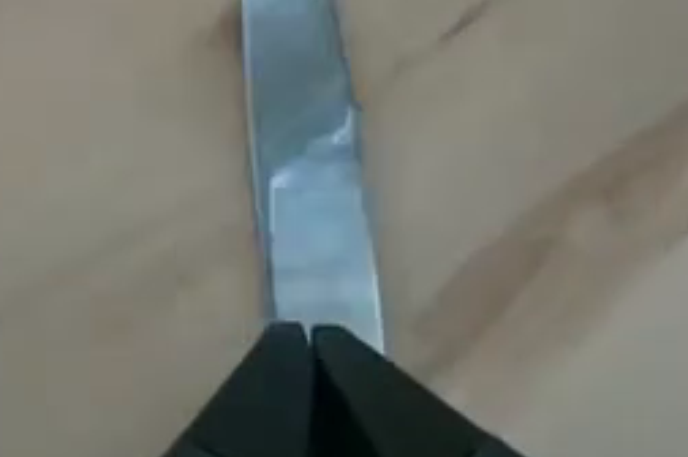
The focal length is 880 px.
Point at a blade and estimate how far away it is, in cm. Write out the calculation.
Pixel: (314, 224)
Opposite edges: (247, 92), (350, 80)
Apparent size = √((350 - 247)² + (92 - 80)²) = 104 px
Real size ≈ 1.9 cm
Distance = focal length · real size / apparent size = 880 · 1.9 / 104 = 16.1 cm
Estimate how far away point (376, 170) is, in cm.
16.0
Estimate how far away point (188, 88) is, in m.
0.165
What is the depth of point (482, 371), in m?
0.150
